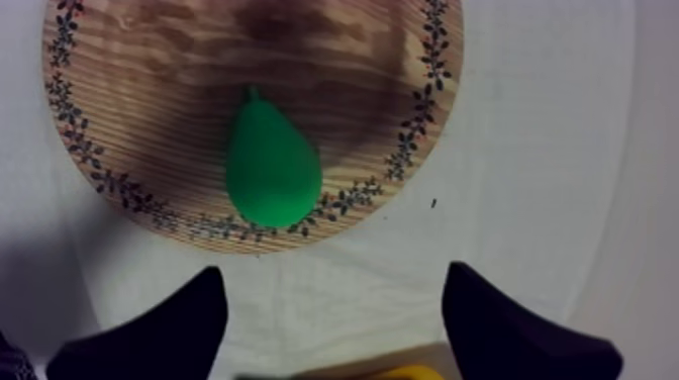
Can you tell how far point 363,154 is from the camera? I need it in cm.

28.1 centimetres, roughly.

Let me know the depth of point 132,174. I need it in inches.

Estimated at 9.6 inches.

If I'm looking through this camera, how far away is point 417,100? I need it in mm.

Its depth is about 276 millimetres.

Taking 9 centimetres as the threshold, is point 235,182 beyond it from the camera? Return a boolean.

true

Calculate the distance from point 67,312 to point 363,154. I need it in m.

Somewhere around 0.294 metres.

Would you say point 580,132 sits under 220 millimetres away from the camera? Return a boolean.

false

